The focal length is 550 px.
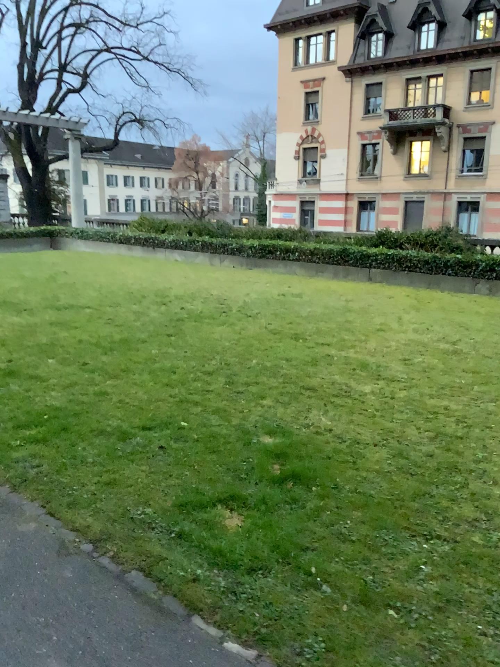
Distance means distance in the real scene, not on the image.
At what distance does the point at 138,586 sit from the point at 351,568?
89 centimetres

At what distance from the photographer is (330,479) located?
121 inches

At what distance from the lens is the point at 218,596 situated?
2.17 metres

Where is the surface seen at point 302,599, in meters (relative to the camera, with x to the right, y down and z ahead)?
(0.21, 1.06, 2.14)

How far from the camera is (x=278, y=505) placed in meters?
2.81

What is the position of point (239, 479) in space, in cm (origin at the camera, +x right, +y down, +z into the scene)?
(-5, 85, 308)

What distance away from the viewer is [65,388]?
4.53 m

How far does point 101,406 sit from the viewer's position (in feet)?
13.6

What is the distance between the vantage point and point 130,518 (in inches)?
106

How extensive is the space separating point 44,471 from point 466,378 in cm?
353

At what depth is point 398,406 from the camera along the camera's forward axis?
4.16 m

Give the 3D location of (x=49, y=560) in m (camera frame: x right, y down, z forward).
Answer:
(-0.86, 1.01, 2.40)

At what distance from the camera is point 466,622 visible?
2.00m

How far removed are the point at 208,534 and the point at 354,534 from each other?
676 mm

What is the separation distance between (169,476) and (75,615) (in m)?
1.09

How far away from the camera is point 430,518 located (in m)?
2.69

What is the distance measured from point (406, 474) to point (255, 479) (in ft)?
2.80
